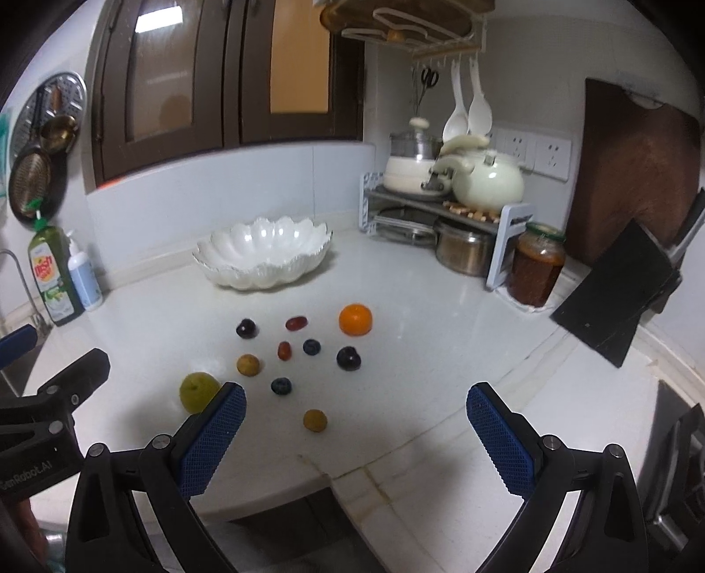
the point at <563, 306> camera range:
37.7 centimetres
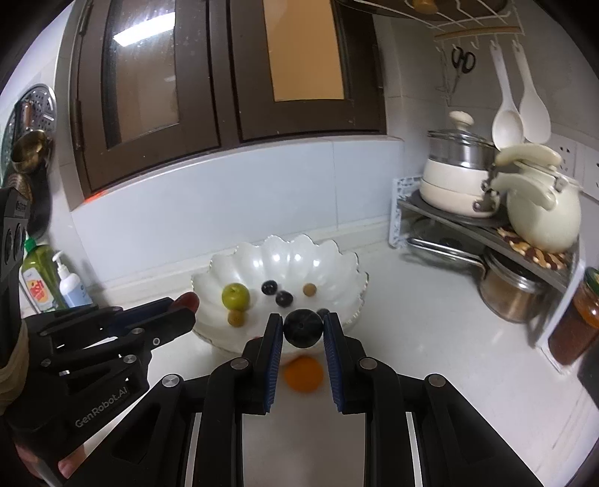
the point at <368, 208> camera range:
51.9 centimetres
